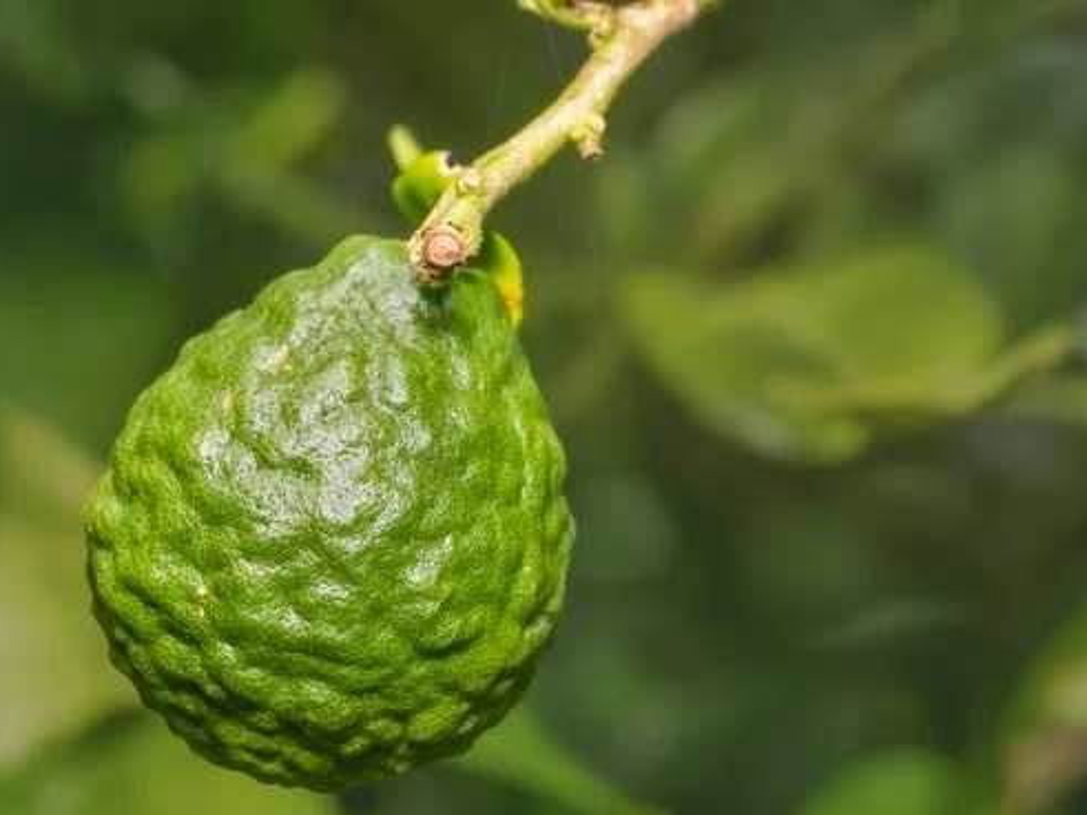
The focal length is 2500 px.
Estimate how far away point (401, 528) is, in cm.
27.3
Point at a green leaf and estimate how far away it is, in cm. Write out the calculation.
Location: (831, 348)
Opposite edges: (640, 353), (1065, 348)
Apparent span = sqrt((1065 - 640)^2 + (353 - 348)^2) = 425 px
True span: about 7.1 cm
Distance from the camera = focal length * true span / apparent span = 2500 * 7.1 / 425 = 41.8 cm
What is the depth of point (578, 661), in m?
0.475
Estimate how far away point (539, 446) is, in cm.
28.4
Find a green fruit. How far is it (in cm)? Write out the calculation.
Location: (335, 525)
Opposite edges: (251, 774), (406, 251)
Apparent span = sqrt((406 - 251)^2 + (774 - 251)^2) = 545 px
True span: about 6.0 cm
Distance from the camera = focal length * true span / apparent span = 2500 * 6.0 / 545 = 27.5 cm
